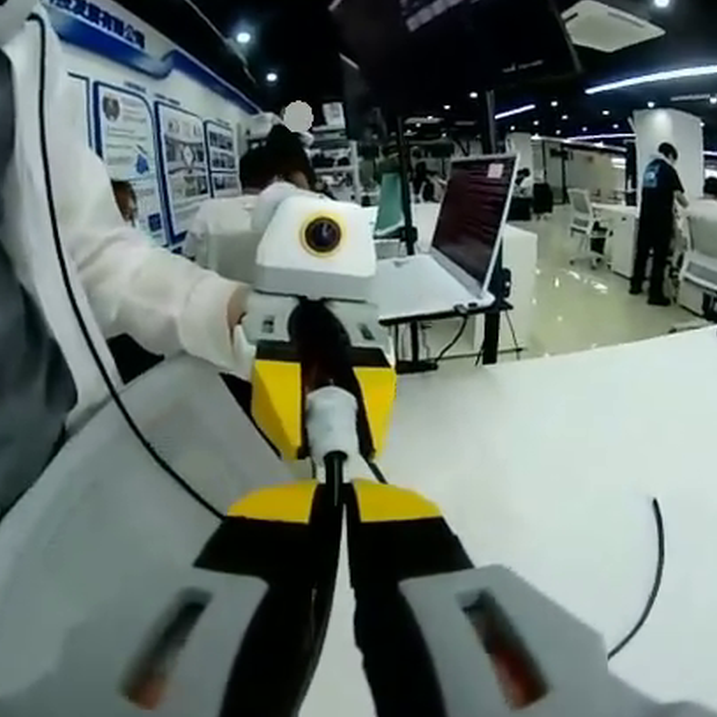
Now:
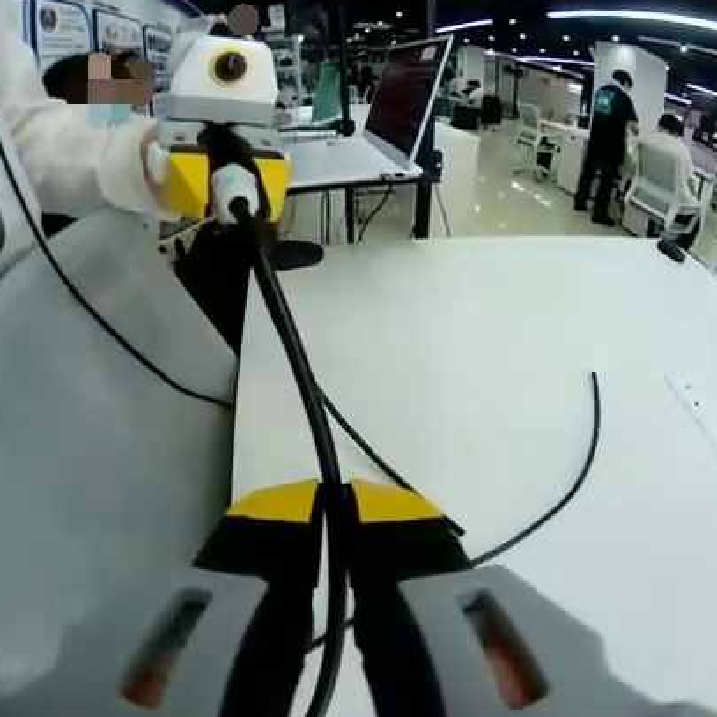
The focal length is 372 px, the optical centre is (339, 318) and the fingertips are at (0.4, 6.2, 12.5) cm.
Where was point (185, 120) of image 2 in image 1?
[275, 295]
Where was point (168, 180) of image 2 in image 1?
[253, 384]
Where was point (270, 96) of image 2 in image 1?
[365, 265]
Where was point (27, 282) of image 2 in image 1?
[102, 441]
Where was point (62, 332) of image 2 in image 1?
[139, 491]
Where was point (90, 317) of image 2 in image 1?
[169, 477]
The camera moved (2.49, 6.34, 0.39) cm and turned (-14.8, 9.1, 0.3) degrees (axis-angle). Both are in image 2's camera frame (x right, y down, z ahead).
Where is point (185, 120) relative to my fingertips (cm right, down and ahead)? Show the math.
Match in image 1: (275, 295)
Lens distortion: too large to triangulate
Depth by eye: about 21.4 cm
Right of the camera: about -10.5 cm
Down from the camera: about -13.6 cm
From the fingertips = (right, down, depth) - fingertips = (-10.5, -13.6, 21.4) - (0.4, 6.2, 12.5) = (-10.9, -19.8, 8.9) cm
Between the fingers? no
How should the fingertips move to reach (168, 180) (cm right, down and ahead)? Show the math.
Match in image 1: (253, 384)
Lens distortion: too large to triangulate
Depth by eye: about 18.4 cm
Right of the camera: about -9.6 cm
Down from the camera: about -7.8 cm
From the fingertips = (right, down, depth) - fingertips = (-9.6, -7.8, 18.4) - (0.4, 6.2, 12.5) = (-10.0, -14.0, 5.9) cm
Between the fingers? no
